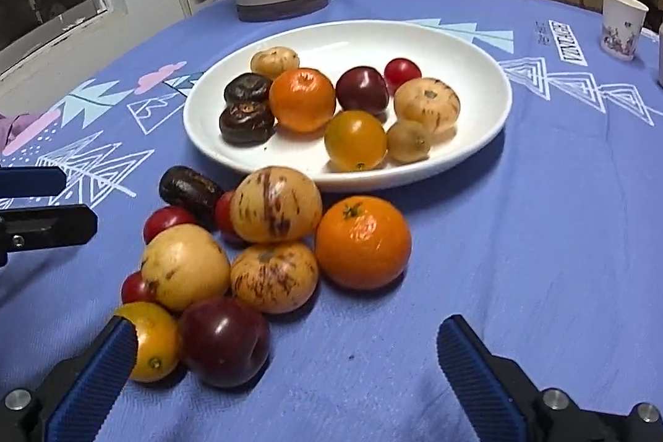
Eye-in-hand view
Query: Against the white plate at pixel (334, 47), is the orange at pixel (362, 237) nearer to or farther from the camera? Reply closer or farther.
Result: closer
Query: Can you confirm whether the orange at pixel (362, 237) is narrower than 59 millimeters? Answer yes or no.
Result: yes
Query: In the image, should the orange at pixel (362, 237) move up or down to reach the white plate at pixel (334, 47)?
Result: up
